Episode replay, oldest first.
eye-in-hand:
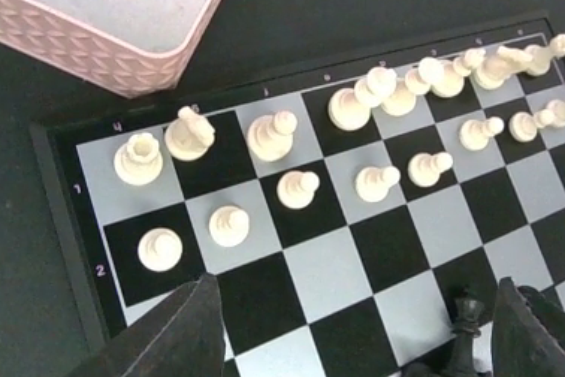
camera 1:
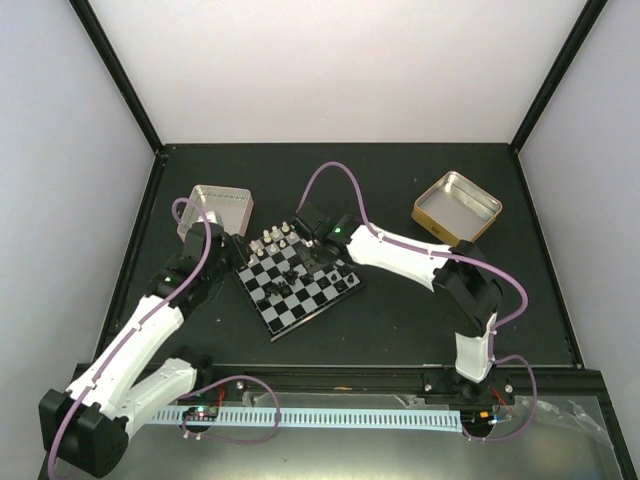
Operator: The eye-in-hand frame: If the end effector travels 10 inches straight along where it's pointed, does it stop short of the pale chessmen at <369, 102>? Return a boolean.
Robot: False
